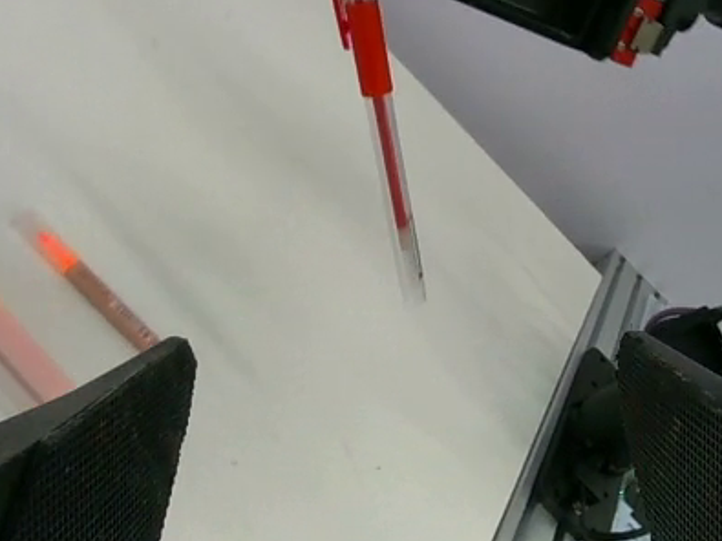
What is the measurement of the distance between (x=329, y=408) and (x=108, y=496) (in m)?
0.348

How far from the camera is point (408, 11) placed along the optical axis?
2.669 feet

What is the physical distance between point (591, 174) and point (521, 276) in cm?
20.1

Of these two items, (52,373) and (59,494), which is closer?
(59,494)

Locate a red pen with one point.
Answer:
(382,121)

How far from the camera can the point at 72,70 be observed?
48.5 centimetres

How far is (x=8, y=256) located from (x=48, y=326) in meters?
0.044

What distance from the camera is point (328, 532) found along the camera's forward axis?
404mm

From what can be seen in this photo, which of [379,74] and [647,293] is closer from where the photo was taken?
[379,74]

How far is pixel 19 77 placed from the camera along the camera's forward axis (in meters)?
0.455

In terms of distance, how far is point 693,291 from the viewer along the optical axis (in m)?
0.808

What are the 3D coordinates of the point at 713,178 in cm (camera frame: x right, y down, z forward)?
(37.9, -9.9, 74.2)

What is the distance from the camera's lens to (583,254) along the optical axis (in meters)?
0.848

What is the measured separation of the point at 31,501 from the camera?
89mm

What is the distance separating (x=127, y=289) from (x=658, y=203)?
59.9cm

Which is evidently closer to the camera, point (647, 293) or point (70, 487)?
point (70, 487)

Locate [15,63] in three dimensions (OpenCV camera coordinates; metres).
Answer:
(-0.216, -0.130, 0.460)

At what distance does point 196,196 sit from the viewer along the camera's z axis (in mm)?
487
